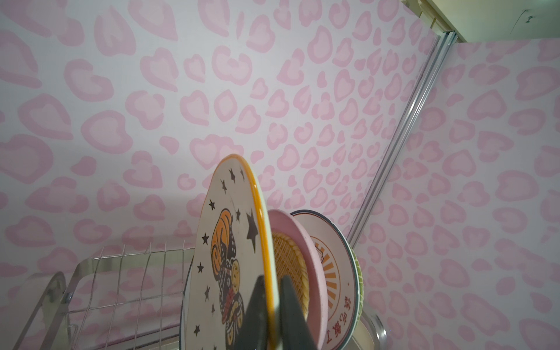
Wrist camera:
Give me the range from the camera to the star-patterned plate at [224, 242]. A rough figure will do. 149 millimetres
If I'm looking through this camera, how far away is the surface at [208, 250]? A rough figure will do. 178 millimetres
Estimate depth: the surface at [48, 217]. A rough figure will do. 350 millimetres
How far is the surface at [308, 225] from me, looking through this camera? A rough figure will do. 341 millimetres
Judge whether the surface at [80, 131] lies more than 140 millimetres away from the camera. Yep
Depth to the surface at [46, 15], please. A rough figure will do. 267 millimetres
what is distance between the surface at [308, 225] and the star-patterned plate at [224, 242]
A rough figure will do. 218 millimetres
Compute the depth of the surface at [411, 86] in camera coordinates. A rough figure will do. 634 millimetres
